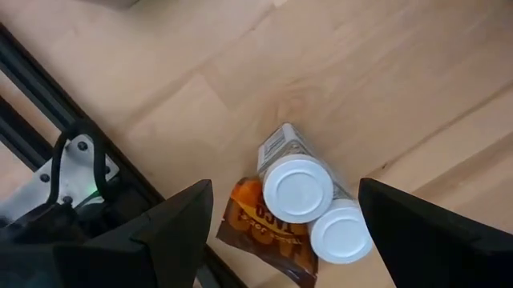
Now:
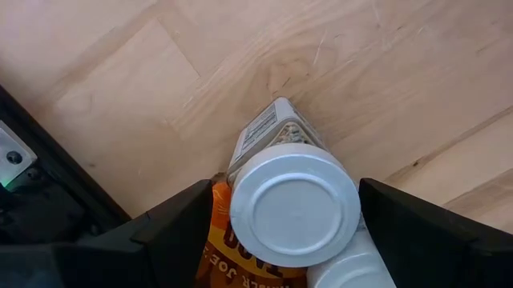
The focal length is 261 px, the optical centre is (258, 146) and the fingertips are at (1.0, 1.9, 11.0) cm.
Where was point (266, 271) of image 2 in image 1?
[283, 231]
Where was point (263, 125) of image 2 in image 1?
[276, 143]
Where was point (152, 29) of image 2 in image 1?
[196, 81]
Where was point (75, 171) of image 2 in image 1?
[141, 178]
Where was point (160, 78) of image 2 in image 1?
[202, 112]
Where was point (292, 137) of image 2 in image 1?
[295, 150]
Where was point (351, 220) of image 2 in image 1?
[329, 193]
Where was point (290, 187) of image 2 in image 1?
[294, 177]
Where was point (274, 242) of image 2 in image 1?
[288, 209]
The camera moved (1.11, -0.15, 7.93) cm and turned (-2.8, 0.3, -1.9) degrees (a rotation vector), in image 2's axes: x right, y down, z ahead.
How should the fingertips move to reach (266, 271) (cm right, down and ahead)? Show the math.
Same point in image 1: (283, 231)
Lens distortion: small
With the camera's turn undone = (283, 231) rotated by (2.8, -0.3, 1.9) degrees = (279, 218)
Parallax in y = 218 - 271 = -53 px
Pixels from centre = 218 - 146 = 72 px
Depth = (focal length * move down - pixels from centre * move ahead) / parallax = (261 * (-0.15) - 72 * 7.93) / (-53) = (-39.15 - 570.96) / (-53) = -610.11 / (-53) = 11.5 cm
Right of the camera = (x - centre x) * depth / focal length = (266 - 258) * 11.5 / 261 = 0.4 cm
Down from the camera = (y - centre y) * depth / focal length = (271 - 146) * 11.5 / 261 = 5.5 cm
Offset = (right, down, depth) - fingertips = (0.4, 5.5, 11.5) - (1.0, 1.9, 11.0) = (-0.6, 3.6, 0.5) cm
Would closing now pinch that exact spot? no
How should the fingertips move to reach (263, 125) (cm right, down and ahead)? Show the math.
Same point in image 1: (276, 143)
Lens distortion: small
With the camera's turn undone = (276, 143) rotated by (2.8, -0.3, 1.9) degrees = (275, 131)
Parallax in x = 275 - 263 = 12 px
Pixels from centre = 275 - 258 = 17 px
Depth = (focal length * move right - pixels from centre * move ahead) / parallax = (261 * 1.11 - 17 * 7.93) / 12 = (289.71 - 134.81) / 12 = 154.9 / 12 = 12.9 cm
Right of the camera = (x - centre x) * depth / focal length = (263 - 258) * 12.9 / 261 = 0.2 cm
Down from the camera = (y - centre y) * depth / focal length = (125 - 146) * 12.9 / 261 = -1.0 cm
Offset = (right, down, depth) - fingertips = (0.2, -1.0, 12.9) - (1.0, 1.9, 11.0) = (-0.8, -2.9, 1.9) cm
Would closing now pinch that exact spot? no
